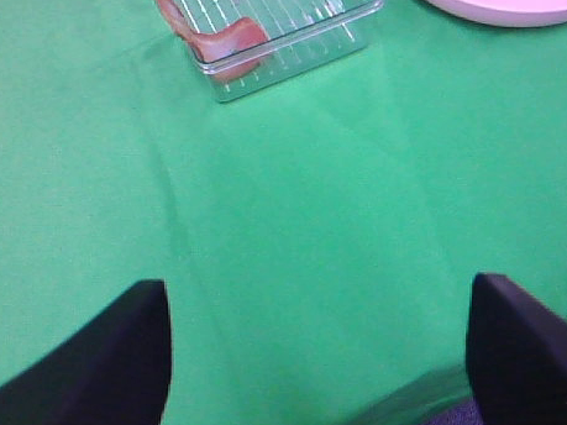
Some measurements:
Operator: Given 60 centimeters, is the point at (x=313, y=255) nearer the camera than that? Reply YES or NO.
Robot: YES
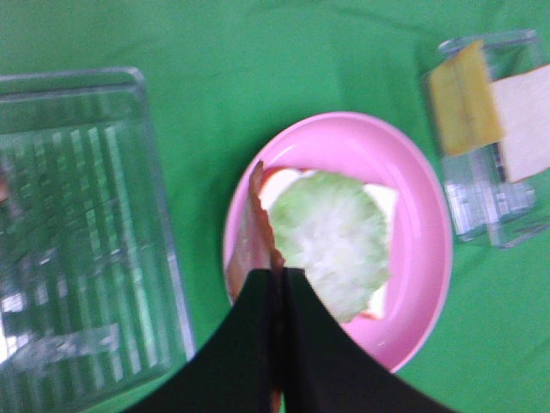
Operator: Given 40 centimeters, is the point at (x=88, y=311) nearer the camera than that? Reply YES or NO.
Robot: YES
